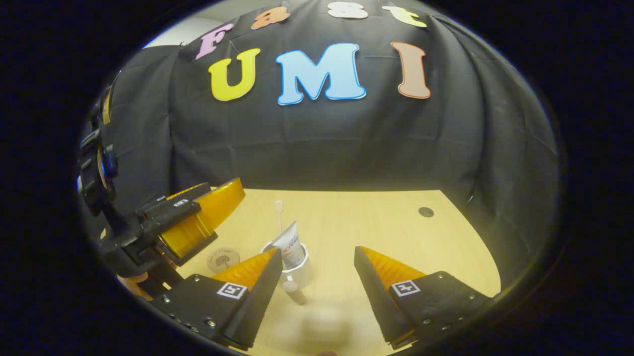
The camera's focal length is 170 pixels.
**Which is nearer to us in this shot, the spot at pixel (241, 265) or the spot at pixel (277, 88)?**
the spot at pixel (241, 265)

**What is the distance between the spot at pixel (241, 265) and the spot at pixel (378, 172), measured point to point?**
about 61.0 cm

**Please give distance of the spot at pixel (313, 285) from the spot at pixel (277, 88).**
about 72.7 cm

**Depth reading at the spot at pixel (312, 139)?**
about 61.3 cm

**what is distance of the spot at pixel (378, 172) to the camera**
about 61.5 cm

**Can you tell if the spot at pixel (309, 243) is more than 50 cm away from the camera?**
no

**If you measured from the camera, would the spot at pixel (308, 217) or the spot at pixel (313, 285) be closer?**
the spot at pixel (313, 285)

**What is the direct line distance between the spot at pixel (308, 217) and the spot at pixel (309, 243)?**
about 10.6 cm

